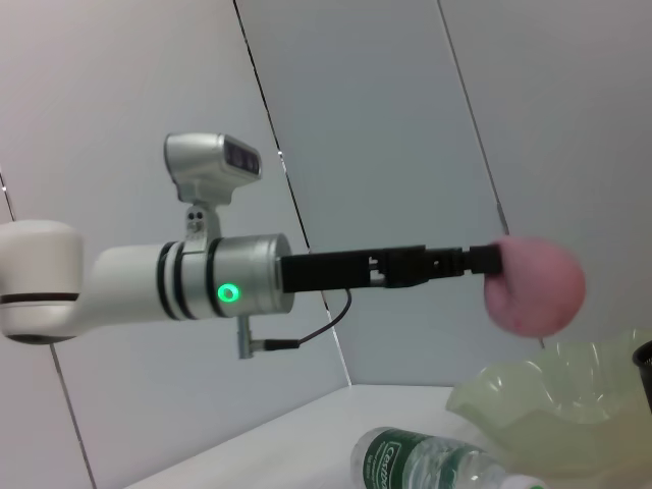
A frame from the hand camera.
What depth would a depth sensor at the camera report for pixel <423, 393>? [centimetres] 80.8 cm
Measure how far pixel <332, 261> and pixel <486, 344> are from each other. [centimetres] 37.5 cm
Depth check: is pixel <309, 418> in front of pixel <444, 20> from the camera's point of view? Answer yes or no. No
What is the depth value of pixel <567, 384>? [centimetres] 58.3 cm
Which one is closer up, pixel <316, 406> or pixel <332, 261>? Pixel <332, 261>
